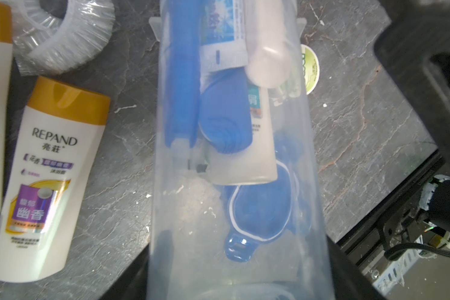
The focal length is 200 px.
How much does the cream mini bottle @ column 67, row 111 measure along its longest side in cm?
12
